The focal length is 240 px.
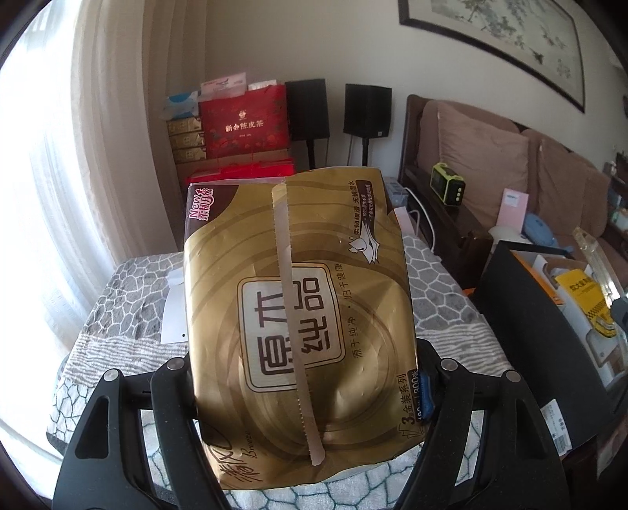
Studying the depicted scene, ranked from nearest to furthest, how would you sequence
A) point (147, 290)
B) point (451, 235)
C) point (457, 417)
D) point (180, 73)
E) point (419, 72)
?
point (457, 417) < point (147, 290) < point (451, 235) < point (180, 73) < point (419, 72)

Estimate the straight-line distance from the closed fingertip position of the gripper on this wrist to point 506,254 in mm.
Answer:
323

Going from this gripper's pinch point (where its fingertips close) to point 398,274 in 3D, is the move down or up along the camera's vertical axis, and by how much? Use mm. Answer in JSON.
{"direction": "up", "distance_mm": 26}

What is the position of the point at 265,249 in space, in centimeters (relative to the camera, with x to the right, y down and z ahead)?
(-1.6, -0.1, 8.4)

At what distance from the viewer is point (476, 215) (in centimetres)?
76.4

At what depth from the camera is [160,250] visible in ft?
1.98

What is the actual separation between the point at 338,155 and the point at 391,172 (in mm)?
284

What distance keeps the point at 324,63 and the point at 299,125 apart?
417 mm

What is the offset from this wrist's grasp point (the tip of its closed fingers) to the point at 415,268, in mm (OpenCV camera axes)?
(161, -10, 221)

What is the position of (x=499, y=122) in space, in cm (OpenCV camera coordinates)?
(90.1, -62.6, 76.9)

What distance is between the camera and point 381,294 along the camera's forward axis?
85 millimetres

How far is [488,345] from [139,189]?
0.76 m

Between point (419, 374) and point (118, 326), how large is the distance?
37.6 centimetres

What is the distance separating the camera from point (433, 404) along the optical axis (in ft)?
0.20

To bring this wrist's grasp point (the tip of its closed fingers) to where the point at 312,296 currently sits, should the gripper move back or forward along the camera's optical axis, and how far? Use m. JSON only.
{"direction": "back", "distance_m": 0.049}

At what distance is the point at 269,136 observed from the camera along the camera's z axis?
26.65 inches

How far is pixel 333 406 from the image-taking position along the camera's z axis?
2.64 inches

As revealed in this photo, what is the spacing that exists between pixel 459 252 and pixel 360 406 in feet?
1.81

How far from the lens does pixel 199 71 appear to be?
697 mm

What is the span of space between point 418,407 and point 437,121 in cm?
104.5

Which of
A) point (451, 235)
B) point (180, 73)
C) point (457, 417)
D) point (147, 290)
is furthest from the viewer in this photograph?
point (180, 73)

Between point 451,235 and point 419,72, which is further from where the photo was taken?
point 419,72

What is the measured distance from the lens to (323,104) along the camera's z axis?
0.71m

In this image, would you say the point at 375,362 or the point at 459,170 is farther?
the point at 459,170

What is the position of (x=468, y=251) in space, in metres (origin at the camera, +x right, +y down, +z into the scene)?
(0.362, -0.003, 0.479)

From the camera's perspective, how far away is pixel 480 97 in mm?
837

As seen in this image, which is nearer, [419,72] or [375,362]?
[375,362]
